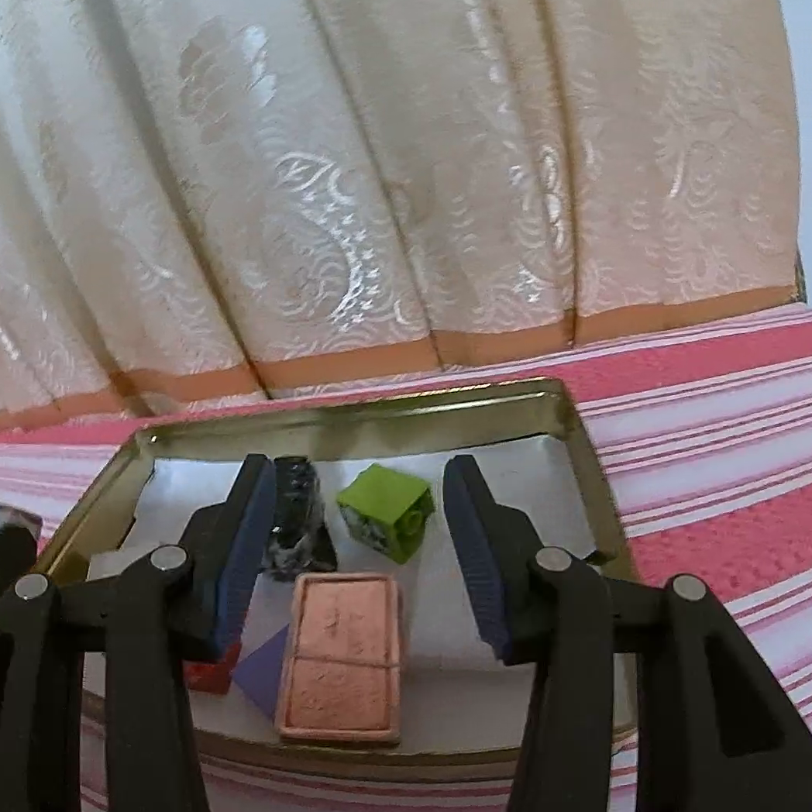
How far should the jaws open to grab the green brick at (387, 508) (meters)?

0.046 meters

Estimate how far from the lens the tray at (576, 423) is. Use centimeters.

22.0 centimeters

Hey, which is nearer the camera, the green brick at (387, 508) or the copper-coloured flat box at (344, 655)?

The copper-coloured flat box

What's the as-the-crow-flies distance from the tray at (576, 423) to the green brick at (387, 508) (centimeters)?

10.4 centimeters

